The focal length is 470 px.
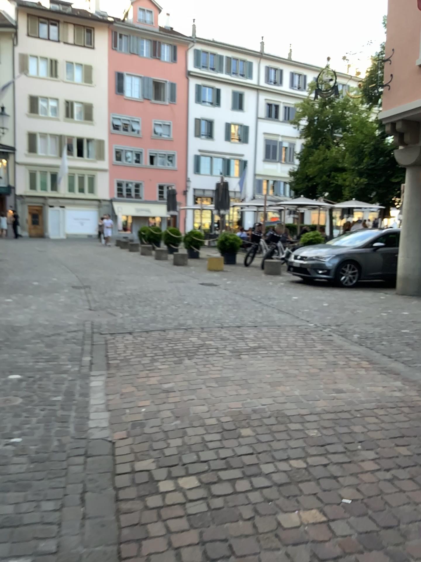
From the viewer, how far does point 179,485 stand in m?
2.33

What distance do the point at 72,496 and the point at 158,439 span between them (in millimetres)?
671

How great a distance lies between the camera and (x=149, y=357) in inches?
180

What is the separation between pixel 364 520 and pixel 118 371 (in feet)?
8.49

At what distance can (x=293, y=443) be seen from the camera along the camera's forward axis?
2750mm

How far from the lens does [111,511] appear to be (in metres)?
2.15

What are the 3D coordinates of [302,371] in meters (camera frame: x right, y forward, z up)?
(0.81, 4.12, -0.84)

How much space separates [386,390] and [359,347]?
1351mm

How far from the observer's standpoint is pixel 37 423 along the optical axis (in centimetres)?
305

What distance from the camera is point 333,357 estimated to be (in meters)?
4.55

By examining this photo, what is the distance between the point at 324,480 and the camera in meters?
2.35

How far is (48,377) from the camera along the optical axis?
13.0 ft

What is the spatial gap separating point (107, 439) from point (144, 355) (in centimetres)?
181

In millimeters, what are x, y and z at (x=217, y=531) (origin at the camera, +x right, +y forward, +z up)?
(31, 1968, -1070)

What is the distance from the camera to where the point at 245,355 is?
182 inches

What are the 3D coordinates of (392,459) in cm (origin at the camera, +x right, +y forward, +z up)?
(99, 256, -100)

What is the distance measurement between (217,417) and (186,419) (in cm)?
20

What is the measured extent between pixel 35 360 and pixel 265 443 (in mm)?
2622
